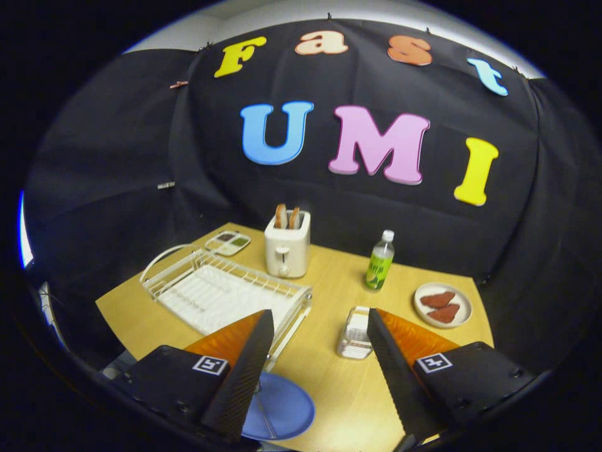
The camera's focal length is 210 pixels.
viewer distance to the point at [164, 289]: 480mm
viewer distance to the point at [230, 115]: 763mm
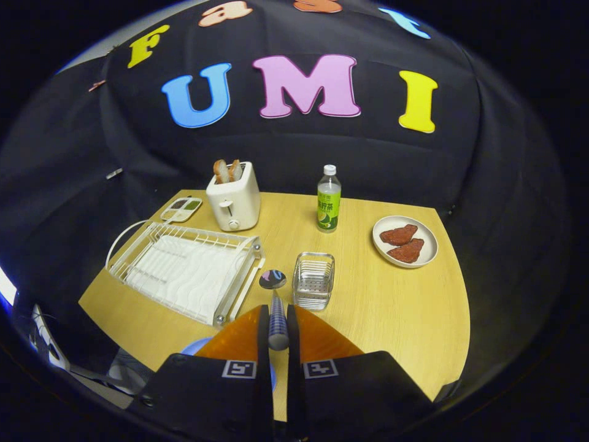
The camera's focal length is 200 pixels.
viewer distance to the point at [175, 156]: 766mm
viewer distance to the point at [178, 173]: 836mm
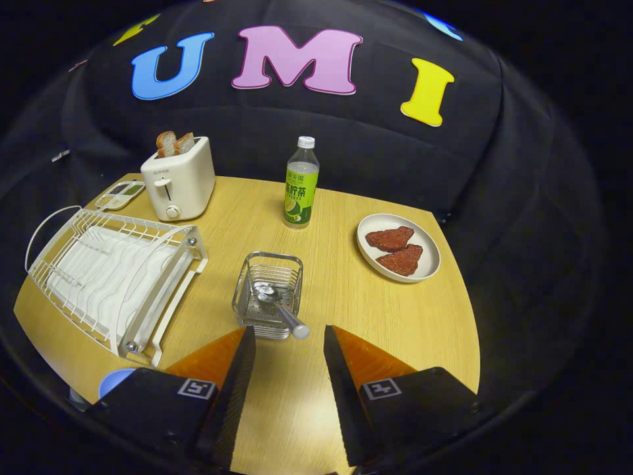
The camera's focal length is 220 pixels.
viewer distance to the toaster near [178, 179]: 338mm
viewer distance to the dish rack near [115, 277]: 254mm
